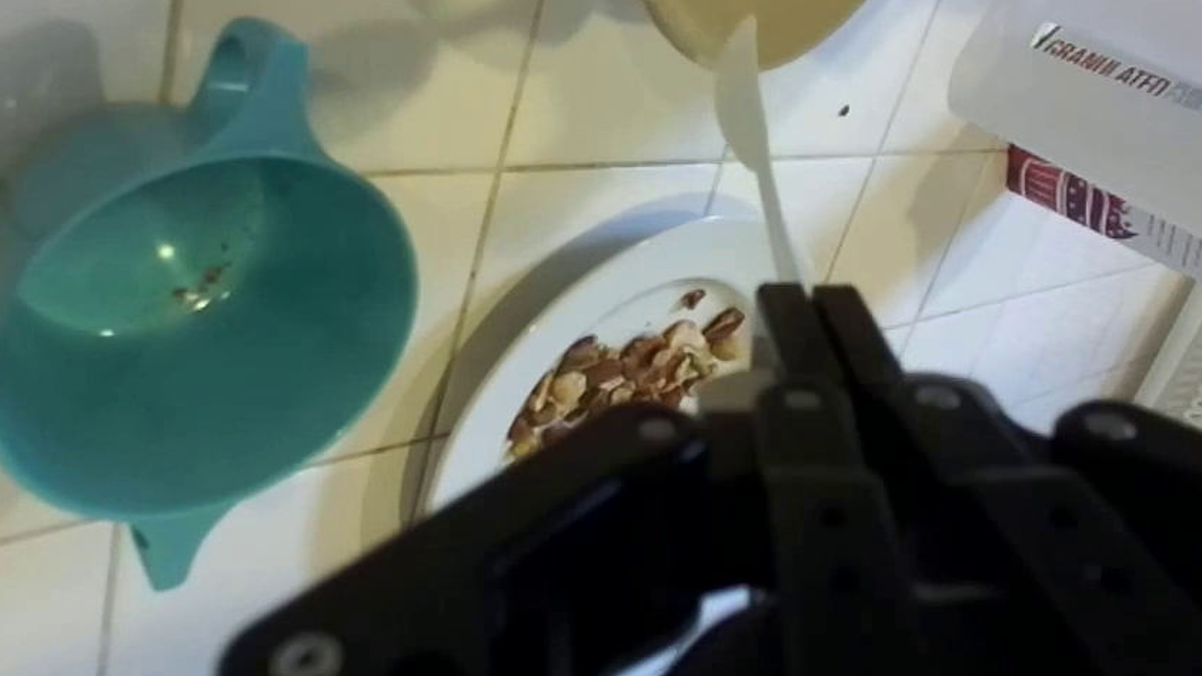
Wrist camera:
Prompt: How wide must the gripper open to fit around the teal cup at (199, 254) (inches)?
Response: I'd estimate 4 inches.

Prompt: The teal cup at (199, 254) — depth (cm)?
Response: Approximately 28 centimetres.

